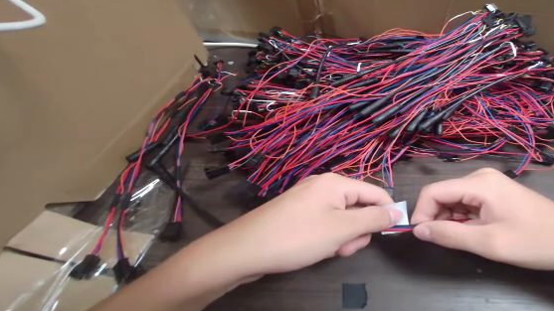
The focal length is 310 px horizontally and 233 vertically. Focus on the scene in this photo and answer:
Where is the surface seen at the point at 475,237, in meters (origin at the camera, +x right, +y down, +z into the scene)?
(0.116, 0.067, 0.168)

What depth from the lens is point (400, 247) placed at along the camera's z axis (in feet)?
0.803

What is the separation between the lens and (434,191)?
19.4 centimetres

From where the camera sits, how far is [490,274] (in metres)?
0.215

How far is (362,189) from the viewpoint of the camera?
0.212 metres

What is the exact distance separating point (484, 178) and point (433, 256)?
0.104 meters

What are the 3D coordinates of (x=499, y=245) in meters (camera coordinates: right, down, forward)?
(0.123, 0.069, 0.157)

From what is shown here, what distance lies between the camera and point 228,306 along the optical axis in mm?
256

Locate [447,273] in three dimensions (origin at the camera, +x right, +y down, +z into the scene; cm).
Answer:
(12.7, 12.0, 22.3)

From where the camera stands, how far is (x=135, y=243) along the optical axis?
0.309 meters

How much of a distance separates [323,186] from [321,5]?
0.364 m

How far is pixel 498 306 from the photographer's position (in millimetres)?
200

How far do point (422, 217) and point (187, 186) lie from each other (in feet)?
0.748

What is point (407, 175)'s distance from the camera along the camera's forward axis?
0.293 m

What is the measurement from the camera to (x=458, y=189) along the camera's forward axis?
18.2 cm

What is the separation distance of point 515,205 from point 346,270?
0.142 meters
